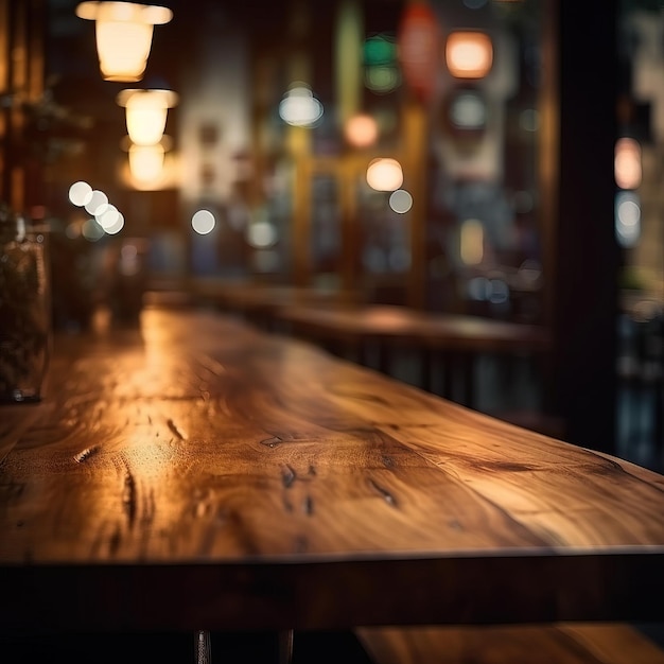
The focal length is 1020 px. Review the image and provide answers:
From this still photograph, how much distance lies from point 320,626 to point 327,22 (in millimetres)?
9713

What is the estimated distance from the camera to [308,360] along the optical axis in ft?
8.89

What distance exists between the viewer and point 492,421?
4.98ft

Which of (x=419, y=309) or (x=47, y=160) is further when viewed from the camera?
(x=419, y=309)

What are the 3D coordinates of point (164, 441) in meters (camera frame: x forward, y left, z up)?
(1.35, 0.22, -0.15)

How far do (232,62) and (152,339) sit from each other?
10.2 metres

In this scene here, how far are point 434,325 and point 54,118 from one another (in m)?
2.30

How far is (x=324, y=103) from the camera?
1545 cm

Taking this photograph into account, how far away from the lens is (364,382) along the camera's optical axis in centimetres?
212

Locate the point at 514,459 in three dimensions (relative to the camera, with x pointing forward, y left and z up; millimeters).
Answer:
(1189, -213, -149)

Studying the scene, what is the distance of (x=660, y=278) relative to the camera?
1385cm

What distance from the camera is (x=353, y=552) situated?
79 centimetres

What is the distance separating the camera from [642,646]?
1606 mm

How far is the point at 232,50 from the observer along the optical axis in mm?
12352

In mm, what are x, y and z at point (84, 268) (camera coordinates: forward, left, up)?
(4004, 971, 248)

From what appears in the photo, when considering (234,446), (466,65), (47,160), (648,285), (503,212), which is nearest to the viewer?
(234,446)

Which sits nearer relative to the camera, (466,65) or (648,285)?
(466,65)

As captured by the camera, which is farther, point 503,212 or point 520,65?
point 503,212

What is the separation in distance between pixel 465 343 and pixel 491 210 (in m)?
14.1

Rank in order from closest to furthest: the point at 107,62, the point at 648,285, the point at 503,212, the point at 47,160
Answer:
the point at 47,160
the point at 107,62
the point at 648,285
the point at 503,212

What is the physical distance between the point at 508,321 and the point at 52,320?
522 cm

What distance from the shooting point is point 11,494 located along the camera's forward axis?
101 centimetres

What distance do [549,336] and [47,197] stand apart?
2.76 metres
